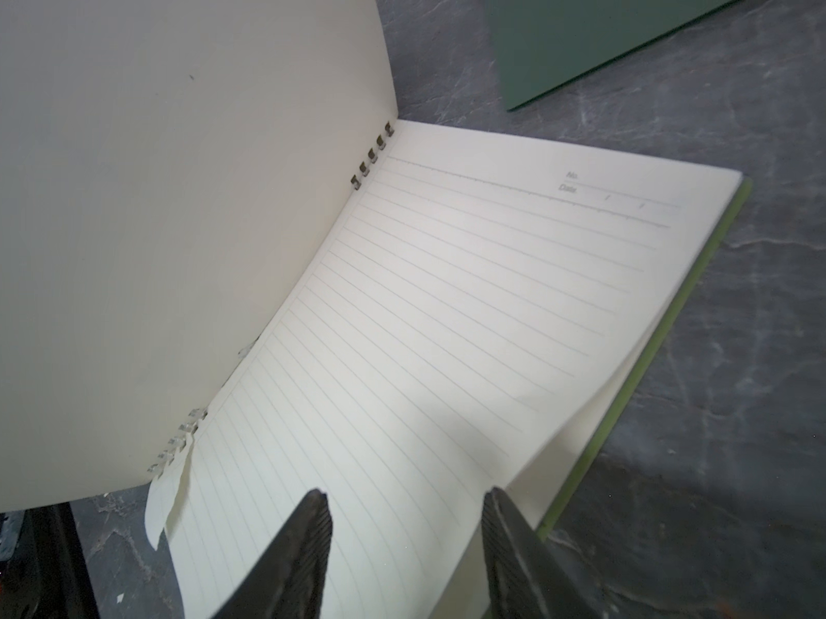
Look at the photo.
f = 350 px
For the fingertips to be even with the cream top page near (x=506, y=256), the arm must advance 81 millimeters.
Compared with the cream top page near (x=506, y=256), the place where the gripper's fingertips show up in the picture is lower.
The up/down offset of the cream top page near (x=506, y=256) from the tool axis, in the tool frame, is 40 millimeters up.
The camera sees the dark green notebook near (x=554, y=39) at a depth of 182 millimeters.
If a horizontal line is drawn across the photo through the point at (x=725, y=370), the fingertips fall below it.
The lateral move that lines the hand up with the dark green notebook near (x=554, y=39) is 77 millimeters right.
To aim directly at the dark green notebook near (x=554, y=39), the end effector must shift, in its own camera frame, up.
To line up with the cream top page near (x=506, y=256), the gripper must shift right.
